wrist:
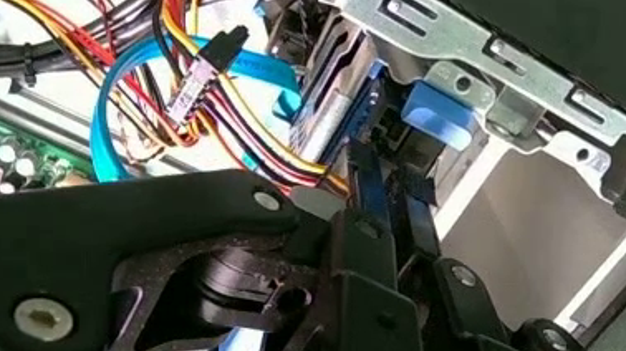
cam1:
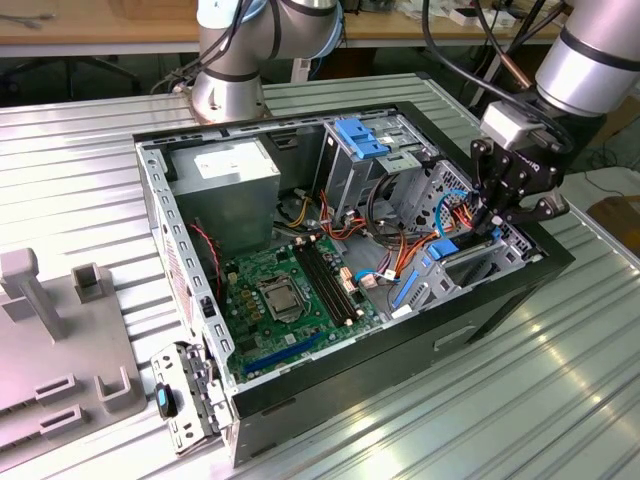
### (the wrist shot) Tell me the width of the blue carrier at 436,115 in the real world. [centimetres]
Best guess: 1.0 centimeters.

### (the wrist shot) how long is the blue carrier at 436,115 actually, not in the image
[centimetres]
Estimated 1.7 centimeters.

